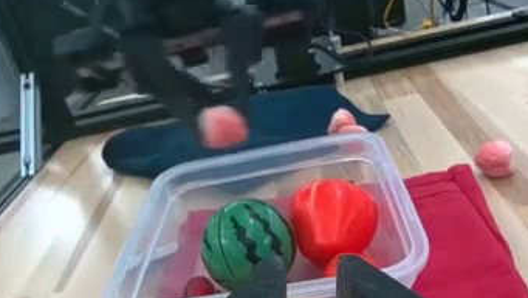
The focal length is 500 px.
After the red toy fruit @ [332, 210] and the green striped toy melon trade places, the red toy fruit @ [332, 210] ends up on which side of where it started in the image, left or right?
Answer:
left
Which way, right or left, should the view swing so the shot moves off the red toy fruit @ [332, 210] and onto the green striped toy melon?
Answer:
left
